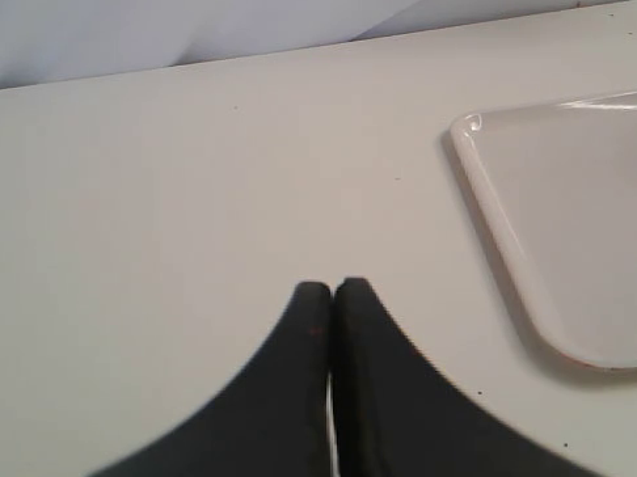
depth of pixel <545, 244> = 15.5 inches
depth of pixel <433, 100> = 21.8 inches
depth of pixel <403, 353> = 3.6 inches
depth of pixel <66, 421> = 13.4 inches
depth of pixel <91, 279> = 16.7 inches
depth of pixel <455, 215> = 16.8 inches
